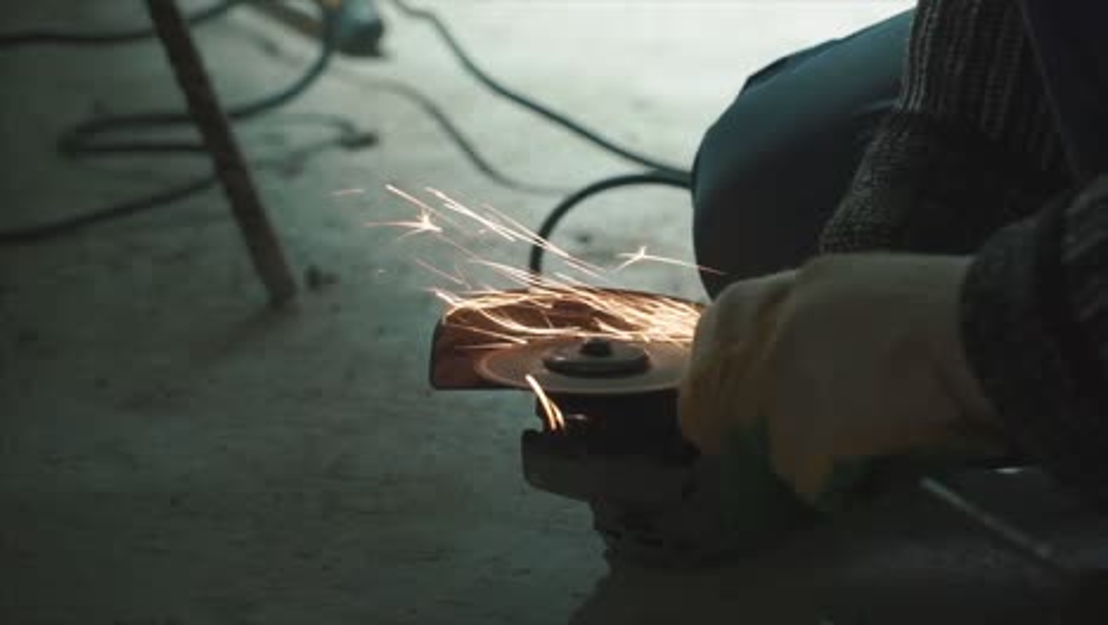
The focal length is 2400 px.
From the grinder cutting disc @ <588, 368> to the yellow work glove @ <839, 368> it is 22 centimetres.
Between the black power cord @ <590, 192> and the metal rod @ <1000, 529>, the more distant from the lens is the black power cord.
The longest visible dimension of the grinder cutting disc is 12 centimetres.
